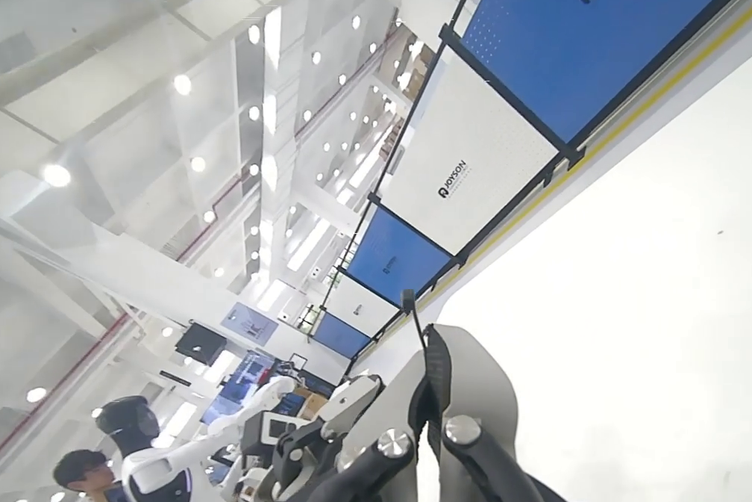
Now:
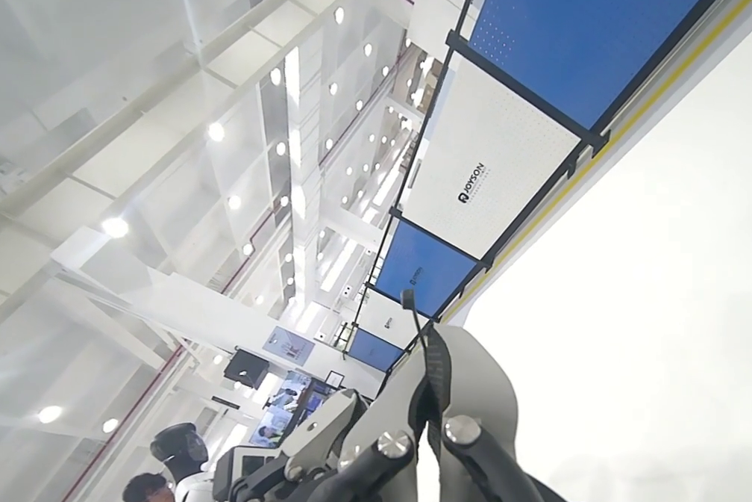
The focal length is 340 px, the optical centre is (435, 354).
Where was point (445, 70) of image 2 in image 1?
[435, 60]
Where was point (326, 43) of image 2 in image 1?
[312, 8]
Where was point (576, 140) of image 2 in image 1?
[554, 151]
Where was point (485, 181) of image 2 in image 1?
[465, 179]
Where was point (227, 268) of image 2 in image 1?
[184, 234]
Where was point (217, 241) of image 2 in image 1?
[175, 204]
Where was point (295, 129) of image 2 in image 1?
[271, 95]
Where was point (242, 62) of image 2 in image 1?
[217, 13]
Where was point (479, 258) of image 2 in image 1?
[454, 253]
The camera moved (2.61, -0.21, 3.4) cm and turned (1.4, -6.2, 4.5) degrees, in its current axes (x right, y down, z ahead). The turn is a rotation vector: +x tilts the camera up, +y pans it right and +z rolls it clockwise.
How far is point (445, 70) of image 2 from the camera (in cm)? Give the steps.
Same point in image 1: (435, 60)
Lens distortion: small
Corrected for the turn = (435, 60) rotated by (-1.4, 6.2, -4.5) degrees = (449, 73)
Disparity in x = 449 - 445 = 4 px, too small to triangulate
Estimated depth ≈ 207.3 cm
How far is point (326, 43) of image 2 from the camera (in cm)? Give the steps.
Same point in image 1: (312, 8)
Lens distortion: too large to triangulate
Estimated depth ≈ 510.2 cm
